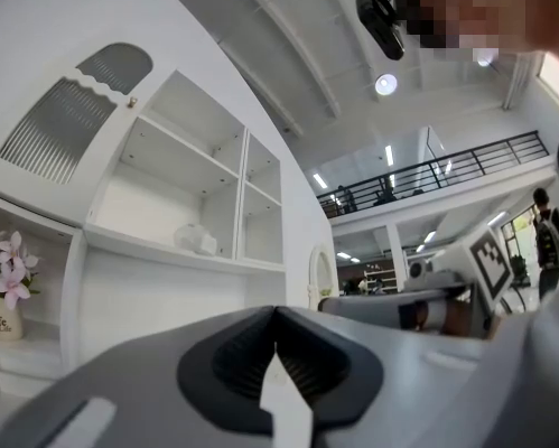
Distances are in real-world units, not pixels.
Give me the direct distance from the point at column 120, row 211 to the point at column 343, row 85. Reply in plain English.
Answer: Looks like 5.65 m.
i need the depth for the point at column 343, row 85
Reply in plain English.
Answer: Approximately 3.83 m.
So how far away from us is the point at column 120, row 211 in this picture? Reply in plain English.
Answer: Close to 0.44 m.
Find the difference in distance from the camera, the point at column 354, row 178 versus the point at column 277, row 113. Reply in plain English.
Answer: Close to 1.30 m.
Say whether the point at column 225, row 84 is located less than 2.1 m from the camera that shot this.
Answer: yes
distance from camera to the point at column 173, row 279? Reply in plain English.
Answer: The camera is 0.54 m from the point at column 173, row 279.
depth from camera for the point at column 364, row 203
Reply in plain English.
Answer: Maybe 4.25 m.
